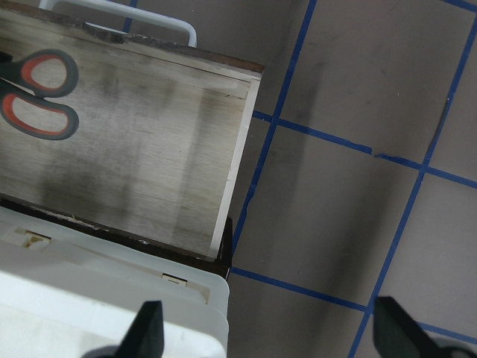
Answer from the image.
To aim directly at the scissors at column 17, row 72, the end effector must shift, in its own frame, up.
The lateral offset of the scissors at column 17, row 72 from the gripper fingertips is 26.8 centimeters left.
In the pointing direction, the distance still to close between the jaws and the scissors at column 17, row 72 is 24.9 centimeters.
